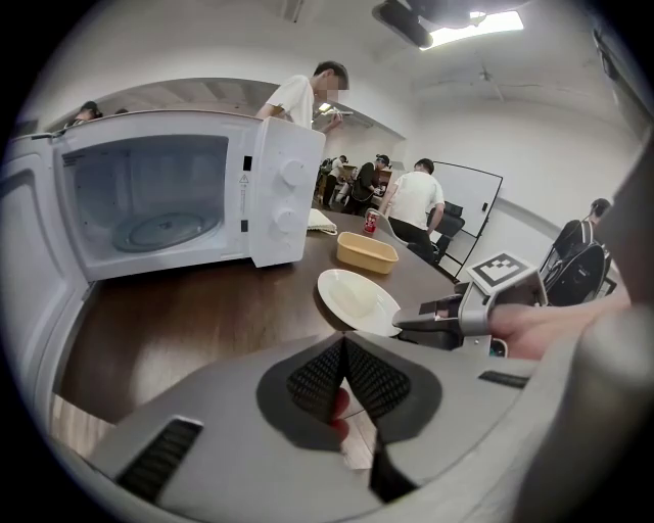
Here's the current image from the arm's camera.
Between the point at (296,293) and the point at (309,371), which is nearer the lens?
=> the point at (309,371)
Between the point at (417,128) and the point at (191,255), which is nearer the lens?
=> the point at (191,255)
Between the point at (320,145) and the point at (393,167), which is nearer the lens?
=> the point at (320,145)
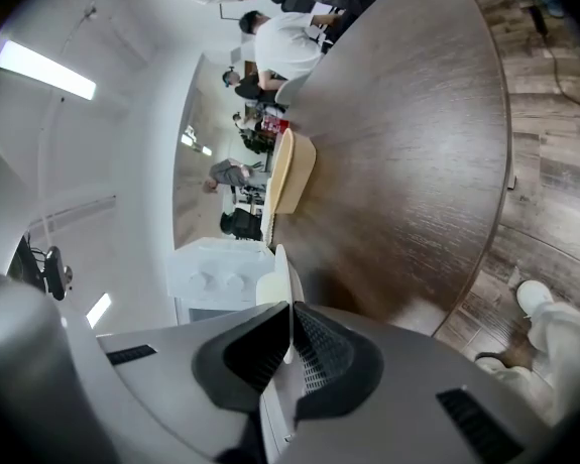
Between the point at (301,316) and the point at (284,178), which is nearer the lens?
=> the point at (301,316)
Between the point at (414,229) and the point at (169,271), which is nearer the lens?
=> the point at (414,229)
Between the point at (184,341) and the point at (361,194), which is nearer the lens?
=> the point at (184,341)
